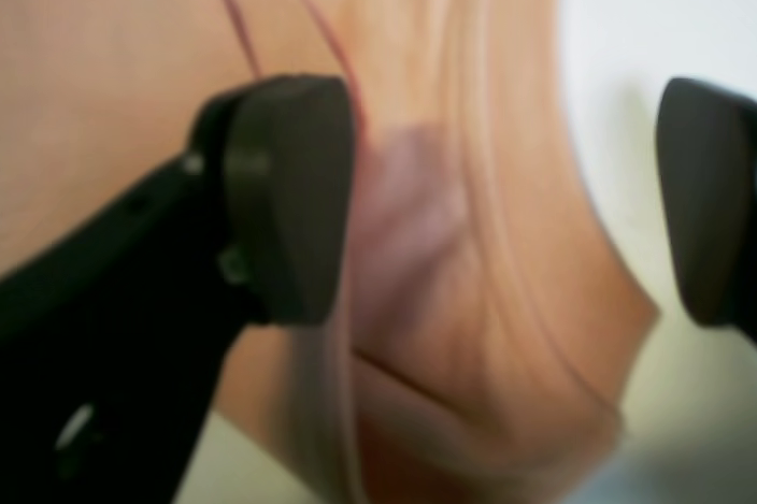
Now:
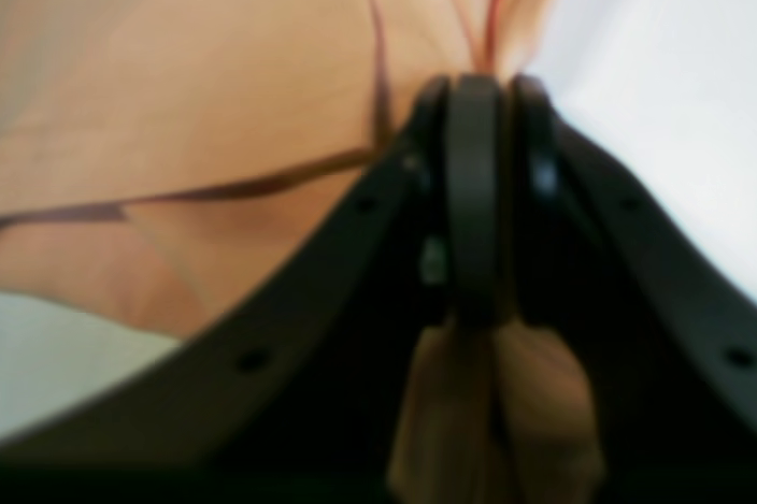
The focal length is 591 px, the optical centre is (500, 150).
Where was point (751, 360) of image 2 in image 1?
on the gripper
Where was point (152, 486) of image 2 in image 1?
on the gripper
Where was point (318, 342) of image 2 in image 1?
on the gripper
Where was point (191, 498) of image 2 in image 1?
on the gripper
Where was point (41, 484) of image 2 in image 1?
on the gripper
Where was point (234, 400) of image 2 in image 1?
on the gripper
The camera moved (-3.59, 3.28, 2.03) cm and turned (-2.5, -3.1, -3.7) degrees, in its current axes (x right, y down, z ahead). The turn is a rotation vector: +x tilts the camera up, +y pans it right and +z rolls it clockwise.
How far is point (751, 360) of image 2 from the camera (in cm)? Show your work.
Match in image 1: it moves with the camera, so can't triangulate
Depth ≈ 5.8 cm
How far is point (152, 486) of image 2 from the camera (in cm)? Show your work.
Match in image 1: it moves with the camera, so can't triangulate
Depth ≈ 3.8 cm
